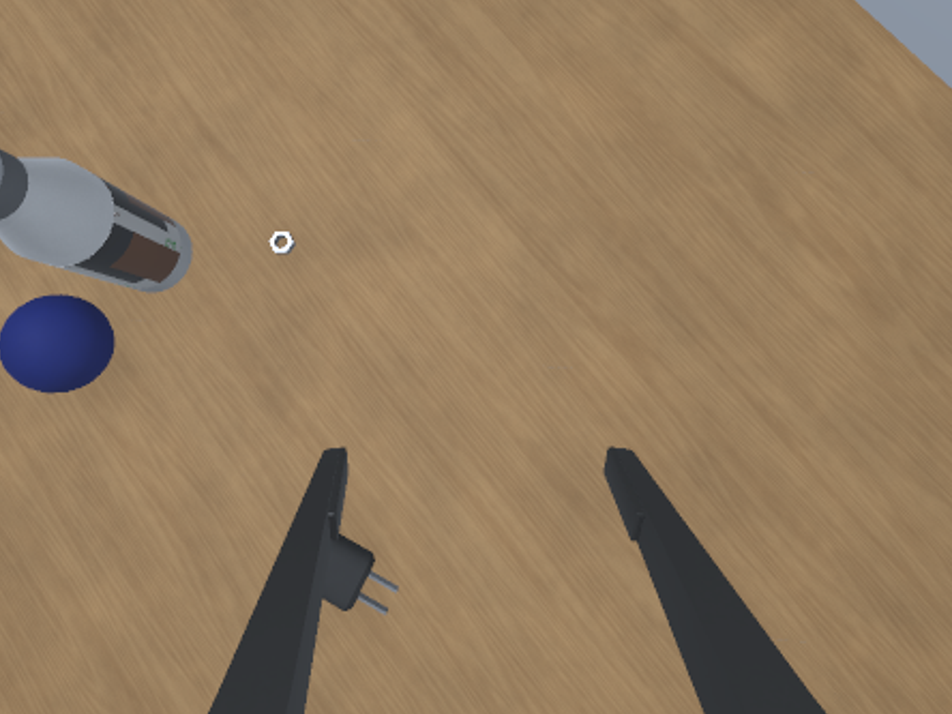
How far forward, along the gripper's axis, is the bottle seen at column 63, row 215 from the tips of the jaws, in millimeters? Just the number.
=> 152
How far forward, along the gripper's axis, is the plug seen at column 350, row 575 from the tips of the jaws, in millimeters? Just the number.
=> 114
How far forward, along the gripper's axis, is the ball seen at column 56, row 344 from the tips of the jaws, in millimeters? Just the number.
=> 169
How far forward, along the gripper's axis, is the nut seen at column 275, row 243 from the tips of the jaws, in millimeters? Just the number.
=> 240
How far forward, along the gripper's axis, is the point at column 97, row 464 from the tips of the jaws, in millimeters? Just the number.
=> 171
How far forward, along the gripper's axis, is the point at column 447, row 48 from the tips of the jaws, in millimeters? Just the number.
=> 312
